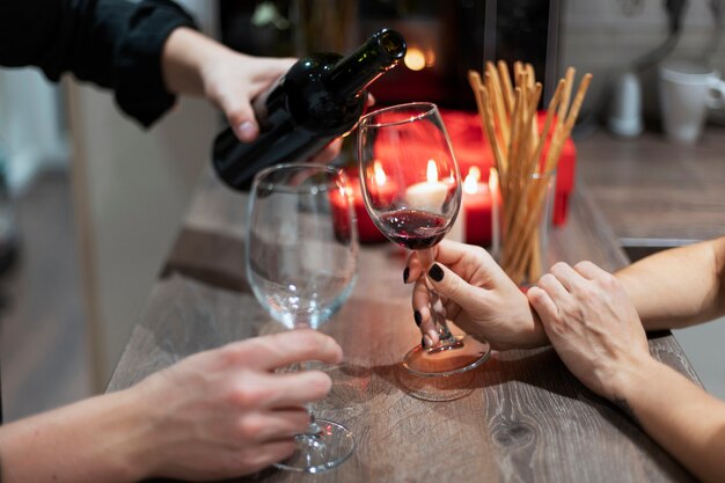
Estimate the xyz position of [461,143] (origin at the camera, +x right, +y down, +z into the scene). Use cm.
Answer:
(16, -16, 150)

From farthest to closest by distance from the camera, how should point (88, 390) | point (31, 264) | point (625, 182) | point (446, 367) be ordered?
point (31, 264)
point (88, 390)
point (625, 182)
point (446, 367)

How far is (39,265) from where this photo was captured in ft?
11.3

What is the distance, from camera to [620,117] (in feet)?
6.50

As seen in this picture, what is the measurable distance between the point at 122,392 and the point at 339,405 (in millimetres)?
229

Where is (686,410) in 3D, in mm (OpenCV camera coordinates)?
(286, 149, 827)

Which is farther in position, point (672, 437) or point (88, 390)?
point (88, 390)

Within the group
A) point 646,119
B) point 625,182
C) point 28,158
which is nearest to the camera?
point 625,182

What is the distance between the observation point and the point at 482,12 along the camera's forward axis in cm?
179

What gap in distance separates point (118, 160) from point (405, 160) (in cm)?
138

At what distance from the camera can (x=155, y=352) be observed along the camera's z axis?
1079mm

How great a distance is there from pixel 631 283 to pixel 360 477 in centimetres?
40

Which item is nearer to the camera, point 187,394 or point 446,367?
point 187,394

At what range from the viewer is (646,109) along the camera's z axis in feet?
6.80

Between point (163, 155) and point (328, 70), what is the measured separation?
4.10ft

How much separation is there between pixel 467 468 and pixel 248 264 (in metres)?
0.34

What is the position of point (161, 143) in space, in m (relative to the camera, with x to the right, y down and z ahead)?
(-0.47, -0.23, 2.19)

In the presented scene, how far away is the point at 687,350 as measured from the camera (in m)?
1.50

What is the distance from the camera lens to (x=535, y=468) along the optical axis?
822 millimetres

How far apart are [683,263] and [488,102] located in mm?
295

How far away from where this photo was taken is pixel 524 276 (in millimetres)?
1216

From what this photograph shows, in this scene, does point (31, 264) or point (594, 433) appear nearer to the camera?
point (594, 433)

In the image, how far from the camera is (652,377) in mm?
873
